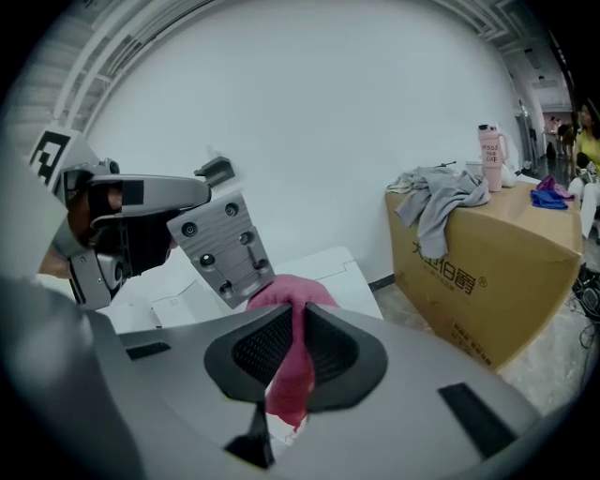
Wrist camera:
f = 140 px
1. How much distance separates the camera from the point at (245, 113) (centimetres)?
51.6
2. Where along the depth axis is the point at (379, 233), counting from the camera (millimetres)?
728
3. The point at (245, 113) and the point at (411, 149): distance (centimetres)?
86.2
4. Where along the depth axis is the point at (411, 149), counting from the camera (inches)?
22.4
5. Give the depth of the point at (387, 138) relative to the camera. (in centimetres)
55.7
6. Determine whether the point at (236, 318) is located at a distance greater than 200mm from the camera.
No
